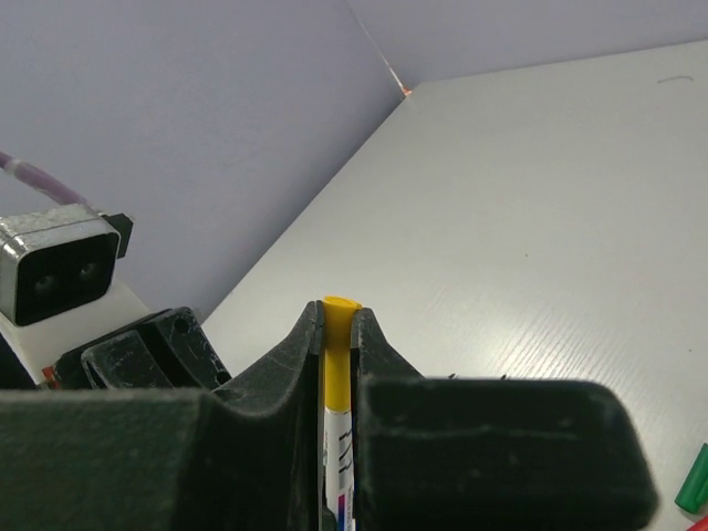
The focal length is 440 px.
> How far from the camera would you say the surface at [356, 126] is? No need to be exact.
90 cm.
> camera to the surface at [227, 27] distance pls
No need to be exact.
Its depth is about 72 cm.
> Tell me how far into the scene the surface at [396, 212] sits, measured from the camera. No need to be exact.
Maybe 63 cm.
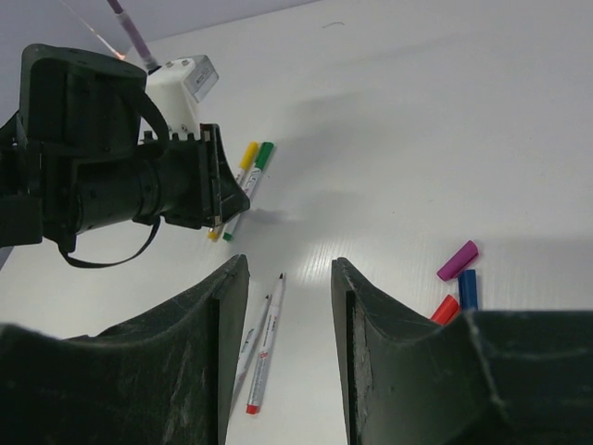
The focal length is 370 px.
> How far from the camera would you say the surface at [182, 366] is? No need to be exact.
7 cm.
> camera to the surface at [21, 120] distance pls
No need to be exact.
Its depth is about 22 cm.
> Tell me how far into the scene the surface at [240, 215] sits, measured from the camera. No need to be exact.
Maybe 45 cm.
